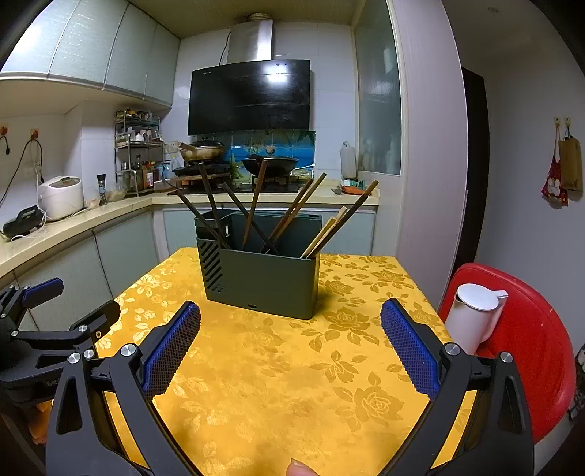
Query: So how much further back is the surface at (241, 197) than the surface at (319, 399), then in millimetres?
Result: Approximately 813 millimeters.
Query: By what amount is the surface at (255, 92) deeper than the surface at (395, 261) in millimetres?
Result: Approximately 653 millimeters.
Query: Camera-to-surface at (246, 327) range in millimetres?
Result: Approximately 341 millimeters.
Query: nearer the camera? the surface at (311, 156) or the surface at (277, 318)
Result: The surface at (277, 318).
Query: Could you work out the distance between the surface at (319, 399) and the surface at (246, 327) in millimetres?
Result: Approximately 171 millimeters.
Query: Tell me the distance between the surface at (395, 261) and the surface at (311, 156). [millimetres]
Result: Approximately 1120 millimeters.
